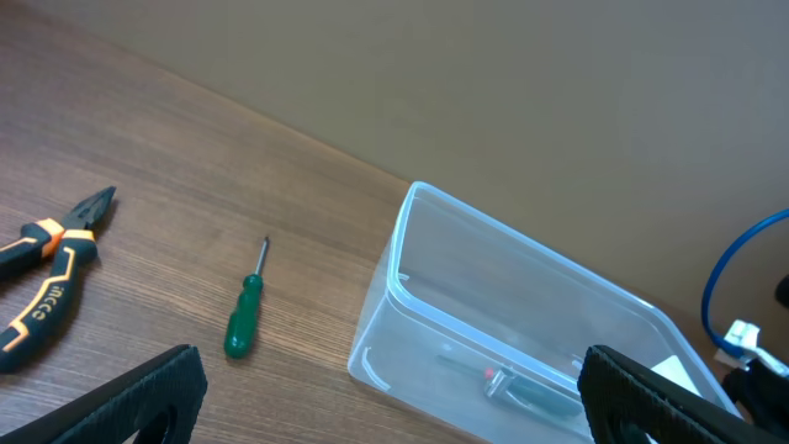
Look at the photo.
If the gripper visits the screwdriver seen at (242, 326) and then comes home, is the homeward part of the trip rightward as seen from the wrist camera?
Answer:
yes
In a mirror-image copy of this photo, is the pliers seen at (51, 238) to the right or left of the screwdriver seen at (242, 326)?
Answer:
right
